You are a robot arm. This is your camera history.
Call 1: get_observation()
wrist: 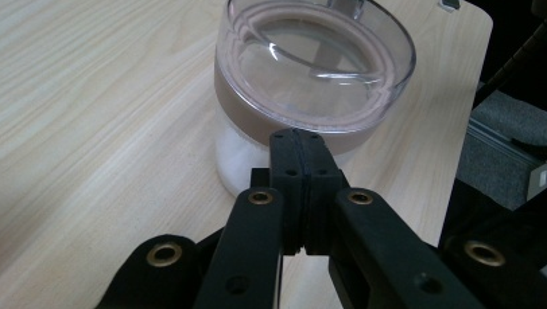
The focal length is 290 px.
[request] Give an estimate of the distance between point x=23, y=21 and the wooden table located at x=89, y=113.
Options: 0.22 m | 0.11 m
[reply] 0.11 m
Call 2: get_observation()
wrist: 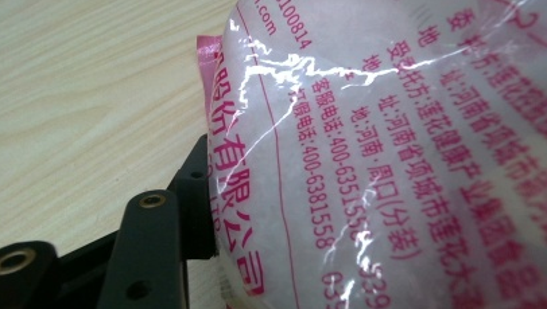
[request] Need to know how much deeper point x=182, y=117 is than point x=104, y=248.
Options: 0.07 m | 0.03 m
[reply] 0.07 m
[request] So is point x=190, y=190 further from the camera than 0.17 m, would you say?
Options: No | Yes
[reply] No
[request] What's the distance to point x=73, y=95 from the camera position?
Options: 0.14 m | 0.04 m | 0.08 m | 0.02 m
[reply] 0.14 m
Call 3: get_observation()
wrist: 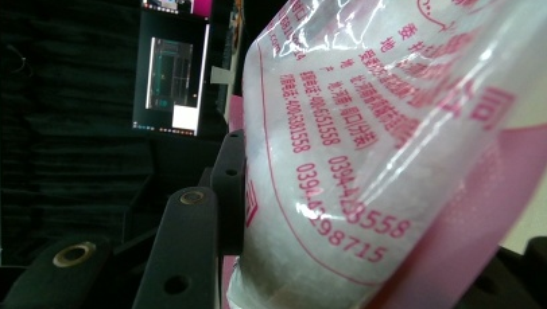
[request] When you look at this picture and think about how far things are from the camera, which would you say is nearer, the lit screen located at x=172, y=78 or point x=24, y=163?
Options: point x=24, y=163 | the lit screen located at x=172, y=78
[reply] the lit screen located at x=172, y=78
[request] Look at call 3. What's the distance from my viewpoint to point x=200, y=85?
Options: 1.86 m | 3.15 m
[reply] 1.86 m
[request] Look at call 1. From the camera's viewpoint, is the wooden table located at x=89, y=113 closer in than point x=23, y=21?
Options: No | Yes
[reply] Yes
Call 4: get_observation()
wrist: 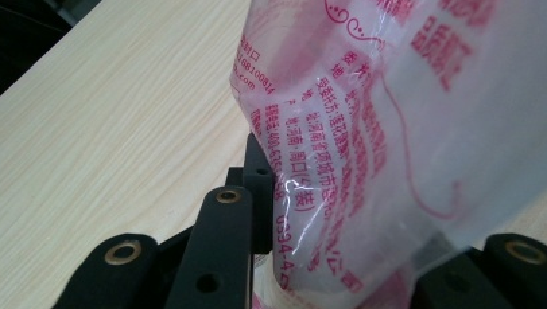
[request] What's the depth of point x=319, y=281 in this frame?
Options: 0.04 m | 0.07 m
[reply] 0.07 m
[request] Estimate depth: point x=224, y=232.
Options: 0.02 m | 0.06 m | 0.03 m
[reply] 0.06 m
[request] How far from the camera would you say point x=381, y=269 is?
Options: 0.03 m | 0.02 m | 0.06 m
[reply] 0.06 m
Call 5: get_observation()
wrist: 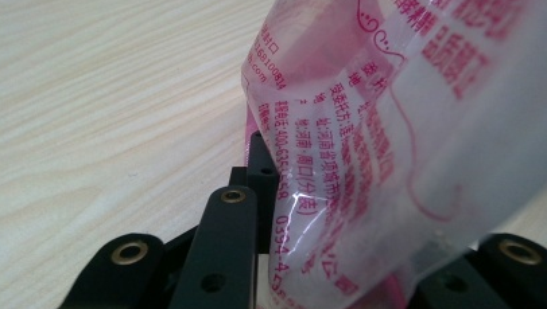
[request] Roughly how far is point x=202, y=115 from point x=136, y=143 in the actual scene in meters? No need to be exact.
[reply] 0.04 m
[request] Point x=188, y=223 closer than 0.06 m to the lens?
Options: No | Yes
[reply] No
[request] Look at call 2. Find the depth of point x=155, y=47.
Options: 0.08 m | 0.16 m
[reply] 0.16 m
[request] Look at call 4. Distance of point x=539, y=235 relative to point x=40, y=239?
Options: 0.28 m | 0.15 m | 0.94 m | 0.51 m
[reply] 0.28 m
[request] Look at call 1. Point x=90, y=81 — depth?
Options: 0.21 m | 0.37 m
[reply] 0.21 m
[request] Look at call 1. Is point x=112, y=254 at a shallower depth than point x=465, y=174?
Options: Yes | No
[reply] Yes
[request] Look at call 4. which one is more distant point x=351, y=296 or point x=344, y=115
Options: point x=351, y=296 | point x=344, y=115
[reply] point x=344, y=115
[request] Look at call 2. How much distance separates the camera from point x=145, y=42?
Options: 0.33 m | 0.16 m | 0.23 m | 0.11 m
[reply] 0.16 m
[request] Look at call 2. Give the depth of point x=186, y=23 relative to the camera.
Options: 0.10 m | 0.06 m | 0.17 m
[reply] 0.17 m
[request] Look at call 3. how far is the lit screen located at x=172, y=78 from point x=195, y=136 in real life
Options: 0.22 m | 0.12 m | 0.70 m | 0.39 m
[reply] 0.39 m
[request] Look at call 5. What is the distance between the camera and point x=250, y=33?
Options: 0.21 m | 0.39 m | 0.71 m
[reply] 0.21 m
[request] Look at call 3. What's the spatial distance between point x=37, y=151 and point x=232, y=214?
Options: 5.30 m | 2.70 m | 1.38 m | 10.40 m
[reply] 2.70 m
